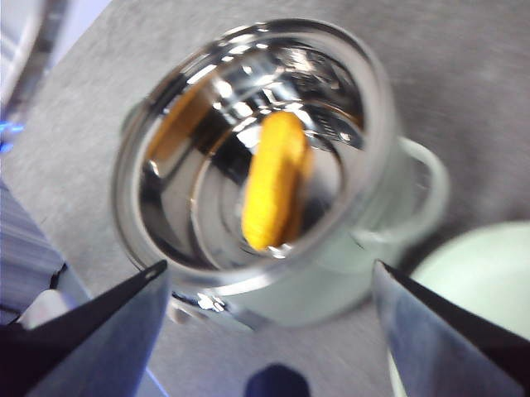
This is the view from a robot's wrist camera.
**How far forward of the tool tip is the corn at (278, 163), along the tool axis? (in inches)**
about 7.7 inches

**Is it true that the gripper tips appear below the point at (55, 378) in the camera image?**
no

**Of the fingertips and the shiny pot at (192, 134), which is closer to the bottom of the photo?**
the fingertips

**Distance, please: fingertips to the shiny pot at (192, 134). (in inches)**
about 10.7 inches

